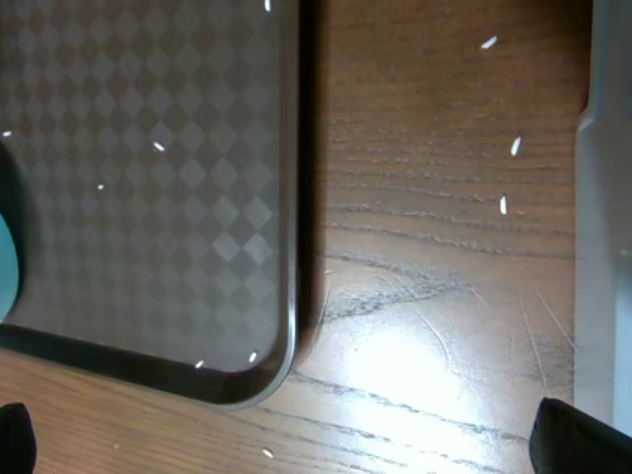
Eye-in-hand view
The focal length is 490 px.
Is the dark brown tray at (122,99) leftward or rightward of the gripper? Left.
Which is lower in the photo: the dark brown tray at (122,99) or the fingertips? The fingertips.
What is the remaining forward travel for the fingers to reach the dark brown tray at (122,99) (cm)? 18.6 centimetres.
